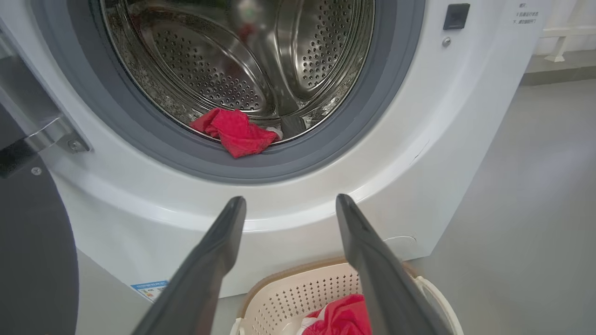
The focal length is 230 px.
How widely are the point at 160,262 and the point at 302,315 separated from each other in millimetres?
270

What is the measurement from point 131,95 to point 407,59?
0.284 meters

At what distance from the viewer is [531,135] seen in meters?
0.887

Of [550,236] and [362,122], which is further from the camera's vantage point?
[550,236]

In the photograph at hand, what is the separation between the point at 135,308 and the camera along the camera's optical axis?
0.433 metres

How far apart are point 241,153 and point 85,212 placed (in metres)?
0.198

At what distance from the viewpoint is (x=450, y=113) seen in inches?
9.89

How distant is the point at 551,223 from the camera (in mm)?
578

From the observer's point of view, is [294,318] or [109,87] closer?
[109,87]

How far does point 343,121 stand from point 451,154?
0.476 feet

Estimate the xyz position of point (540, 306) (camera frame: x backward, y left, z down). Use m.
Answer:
(-0.428, -0.493, 0.262)

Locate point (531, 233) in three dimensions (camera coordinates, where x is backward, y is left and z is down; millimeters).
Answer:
(-557, -600, 142)

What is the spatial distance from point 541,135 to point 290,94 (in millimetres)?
1084

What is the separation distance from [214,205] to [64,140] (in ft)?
0.569

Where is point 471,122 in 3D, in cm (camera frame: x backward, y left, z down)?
(-25.7, -20.1, -6.5)

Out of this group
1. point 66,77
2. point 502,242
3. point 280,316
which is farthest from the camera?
point 502,242

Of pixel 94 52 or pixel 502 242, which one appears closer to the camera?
pixel 94 52

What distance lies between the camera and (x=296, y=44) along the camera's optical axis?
1.622 ft

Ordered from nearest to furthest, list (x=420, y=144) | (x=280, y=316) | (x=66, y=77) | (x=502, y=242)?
(x=66, y=77)
(x=420, y=144)
(x=280, y=316)
(x=502, y=242)

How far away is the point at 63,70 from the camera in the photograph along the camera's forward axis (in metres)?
0.183

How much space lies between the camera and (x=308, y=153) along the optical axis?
0.291m

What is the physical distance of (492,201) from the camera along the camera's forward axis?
0.641m

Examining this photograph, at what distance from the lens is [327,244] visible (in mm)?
383
